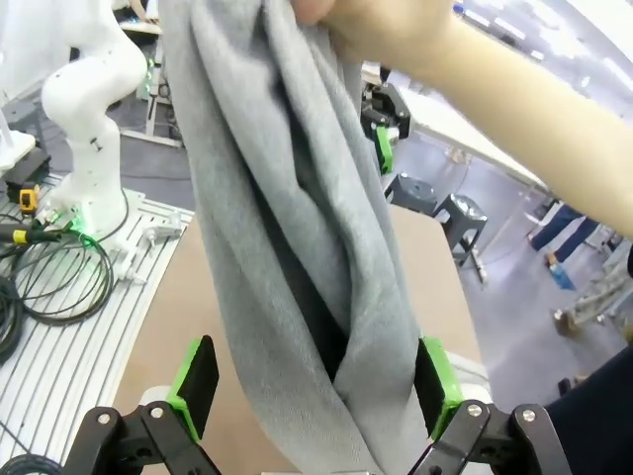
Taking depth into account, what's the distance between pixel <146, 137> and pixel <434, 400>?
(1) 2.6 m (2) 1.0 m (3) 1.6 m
(1)
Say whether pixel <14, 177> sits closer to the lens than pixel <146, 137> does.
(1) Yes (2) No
(1)
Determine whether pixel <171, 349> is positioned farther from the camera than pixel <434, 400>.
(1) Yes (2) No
(1)
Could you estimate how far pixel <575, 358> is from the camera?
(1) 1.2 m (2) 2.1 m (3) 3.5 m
(2)
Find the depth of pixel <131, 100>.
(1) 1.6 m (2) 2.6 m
(2)
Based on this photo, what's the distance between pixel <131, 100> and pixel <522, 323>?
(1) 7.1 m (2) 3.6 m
(2)
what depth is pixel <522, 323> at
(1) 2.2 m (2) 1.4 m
(1)
